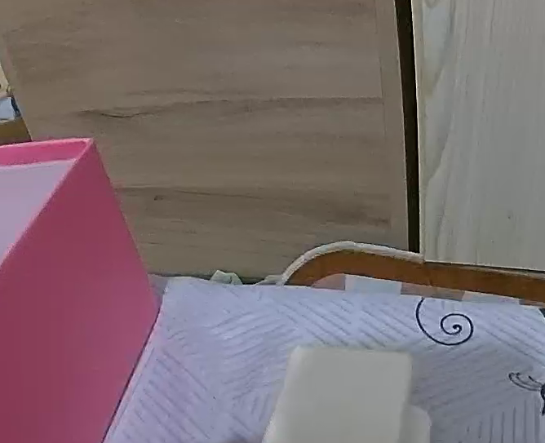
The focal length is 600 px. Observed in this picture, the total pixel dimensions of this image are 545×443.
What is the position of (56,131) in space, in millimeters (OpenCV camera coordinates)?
(-260, -116, 706)

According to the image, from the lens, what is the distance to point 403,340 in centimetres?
27.9

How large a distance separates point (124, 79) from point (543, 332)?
51.0 centimetres

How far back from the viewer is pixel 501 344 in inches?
10.52

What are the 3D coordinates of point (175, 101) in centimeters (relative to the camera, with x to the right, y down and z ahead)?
(-10.1, -13.0, 63.8)

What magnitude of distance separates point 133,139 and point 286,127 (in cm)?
18.4

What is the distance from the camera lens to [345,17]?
531mm

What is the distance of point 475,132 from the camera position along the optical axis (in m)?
0.536

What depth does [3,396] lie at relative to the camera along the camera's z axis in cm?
19.4

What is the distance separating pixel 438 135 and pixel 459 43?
95 mm

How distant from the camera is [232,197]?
2.284 ft

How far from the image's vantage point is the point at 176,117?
0.650 meters

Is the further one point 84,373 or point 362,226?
point 362,226

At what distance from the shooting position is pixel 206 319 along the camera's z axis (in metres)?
0.313

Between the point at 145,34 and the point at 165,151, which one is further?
the point at 165,151

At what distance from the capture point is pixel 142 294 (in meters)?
0.298

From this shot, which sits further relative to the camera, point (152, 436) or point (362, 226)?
point (362, 226)

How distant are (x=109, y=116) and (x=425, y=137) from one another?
13.67 inches

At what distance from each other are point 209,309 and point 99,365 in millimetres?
76

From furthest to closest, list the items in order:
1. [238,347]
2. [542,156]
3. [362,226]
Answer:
[362,226] → [542,156] → [238,347]

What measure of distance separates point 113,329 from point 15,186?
84 millimetres

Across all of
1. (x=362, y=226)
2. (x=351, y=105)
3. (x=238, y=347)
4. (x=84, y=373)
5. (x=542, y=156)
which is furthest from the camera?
(x=362, y=226)

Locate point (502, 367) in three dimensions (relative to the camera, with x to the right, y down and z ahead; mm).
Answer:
(105, 63, 256)
